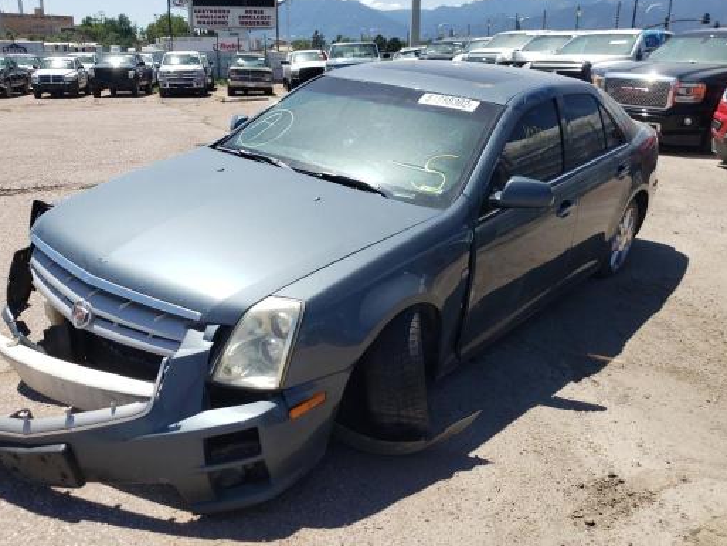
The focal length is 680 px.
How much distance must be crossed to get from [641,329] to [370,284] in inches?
108

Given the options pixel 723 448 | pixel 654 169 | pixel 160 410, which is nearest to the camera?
pixel 160 410

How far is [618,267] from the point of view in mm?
5684

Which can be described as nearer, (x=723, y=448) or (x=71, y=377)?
(x=71, y=377)

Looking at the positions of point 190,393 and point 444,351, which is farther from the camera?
point 444,351

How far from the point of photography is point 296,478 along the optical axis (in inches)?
103

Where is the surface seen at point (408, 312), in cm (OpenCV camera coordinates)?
(19, 17, 291)

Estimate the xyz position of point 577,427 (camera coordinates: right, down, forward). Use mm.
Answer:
(1070, 774, 3460)

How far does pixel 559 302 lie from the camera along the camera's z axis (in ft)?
16.6

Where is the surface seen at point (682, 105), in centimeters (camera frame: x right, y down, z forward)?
(502, -264, 1097)

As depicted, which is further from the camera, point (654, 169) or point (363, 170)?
point (654, 169)

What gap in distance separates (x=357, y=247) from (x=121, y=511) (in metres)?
1.38

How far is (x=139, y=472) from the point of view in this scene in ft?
7.90

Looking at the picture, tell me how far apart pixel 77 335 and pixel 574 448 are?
2336 millimetres

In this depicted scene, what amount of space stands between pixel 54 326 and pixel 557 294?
9.85 feet

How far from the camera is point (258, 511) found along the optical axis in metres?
2.66

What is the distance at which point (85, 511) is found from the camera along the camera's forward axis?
258 centimetres

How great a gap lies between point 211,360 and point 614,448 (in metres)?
2.01

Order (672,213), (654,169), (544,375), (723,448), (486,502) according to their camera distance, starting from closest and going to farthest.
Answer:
1. (486,502)
2. (723,448)
3. (544,375)
4. (654,169)
5. (672,213)

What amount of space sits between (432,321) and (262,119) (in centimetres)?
186

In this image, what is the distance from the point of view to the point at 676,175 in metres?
9.74

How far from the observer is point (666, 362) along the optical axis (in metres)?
4.23

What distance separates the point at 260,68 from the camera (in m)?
25.7
